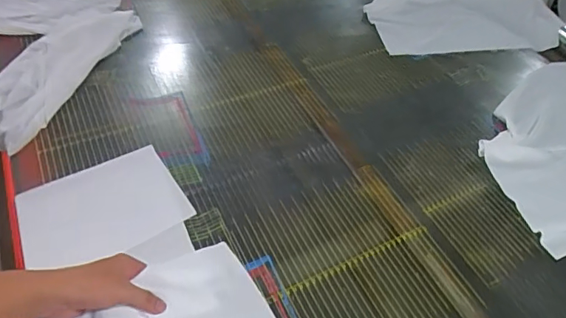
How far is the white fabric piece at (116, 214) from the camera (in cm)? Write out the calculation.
Edges: (22, 250), (182, 190)
True size: about 26.3 cm
Apparent size = sqrt((182 - 22)^2 + (250 - 190)^2) = 171 px
Focal length: about 470 px
Distance from the camera = focal length * true size / apparent size = 470 * 26.3 / 171 = 72.3 cm
